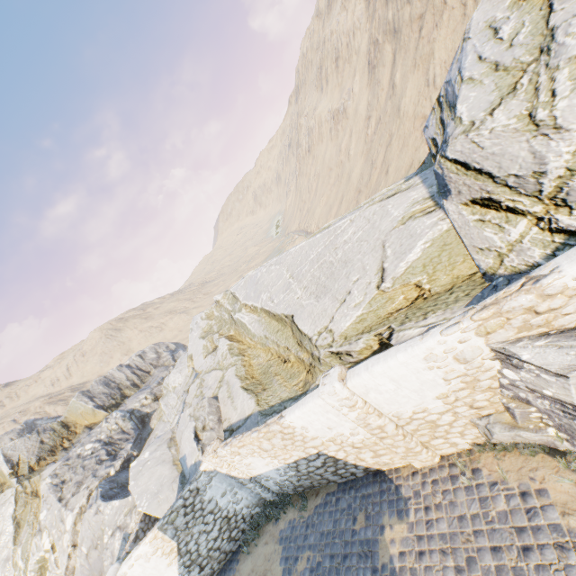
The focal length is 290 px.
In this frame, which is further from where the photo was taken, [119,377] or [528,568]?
[119,377]

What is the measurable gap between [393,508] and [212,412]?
339 inches

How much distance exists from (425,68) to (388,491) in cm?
3894

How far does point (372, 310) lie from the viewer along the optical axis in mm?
8273

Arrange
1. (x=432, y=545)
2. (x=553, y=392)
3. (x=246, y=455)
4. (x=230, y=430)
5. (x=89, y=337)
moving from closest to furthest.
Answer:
(x=553, y=392) < (x=432, y=545) < (x=246, y=455) < (x=230, y=430) < (x=89, y=337)

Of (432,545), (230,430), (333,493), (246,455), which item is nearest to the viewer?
(432,545)

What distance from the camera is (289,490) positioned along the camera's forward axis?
10086 mm

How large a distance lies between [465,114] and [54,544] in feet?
91.3

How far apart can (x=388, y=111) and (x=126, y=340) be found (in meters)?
72.4

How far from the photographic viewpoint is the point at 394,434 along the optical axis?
6.52m

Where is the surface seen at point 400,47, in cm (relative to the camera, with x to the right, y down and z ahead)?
(1459, -3135, 3750)

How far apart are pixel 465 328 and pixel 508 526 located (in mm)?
3637

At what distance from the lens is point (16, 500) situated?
22.8m

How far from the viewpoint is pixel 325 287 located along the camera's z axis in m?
10.2

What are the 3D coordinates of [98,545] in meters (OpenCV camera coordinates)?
(-9.87, 13.44, 15.01)

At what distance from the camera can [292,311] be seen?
11.4 meters

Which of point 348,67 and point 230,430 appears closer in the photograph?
point 230,430

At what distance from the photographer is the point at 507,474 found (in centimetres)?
551

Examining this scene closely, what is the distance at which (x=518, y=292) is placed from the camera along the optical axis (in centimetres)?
427

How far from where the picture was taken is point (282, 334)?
1245cm

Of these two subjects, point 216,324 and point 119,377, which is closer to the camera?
point 216,324

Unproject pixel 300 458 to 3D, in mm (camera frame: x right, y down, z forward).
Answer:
(363, 5089, 8594)

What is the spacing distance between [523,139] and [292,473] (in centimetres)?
1029
